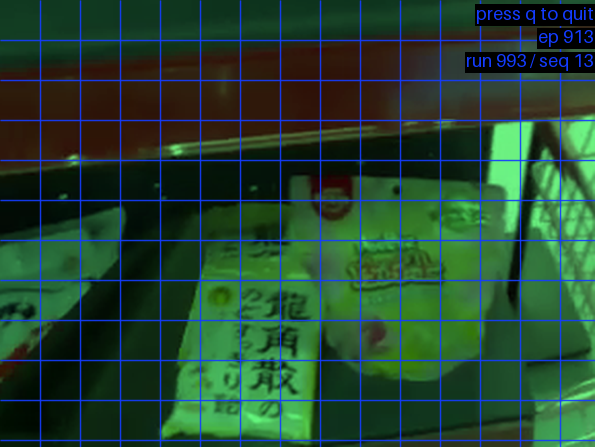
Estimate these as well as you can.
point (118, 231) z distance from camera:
0.755 m.
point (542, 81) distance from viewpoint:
0.276 m.
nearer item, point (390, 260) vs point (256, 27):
Point (256, 27).
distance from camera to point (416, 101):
0.280 m.
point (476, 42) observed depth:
0.269 m.
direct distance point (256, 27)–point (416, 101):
0.070 m.
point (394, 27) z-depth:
0.271 m.
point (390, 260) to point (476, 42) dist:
0.284 m.
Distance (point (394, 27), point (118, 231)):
0.542 m.
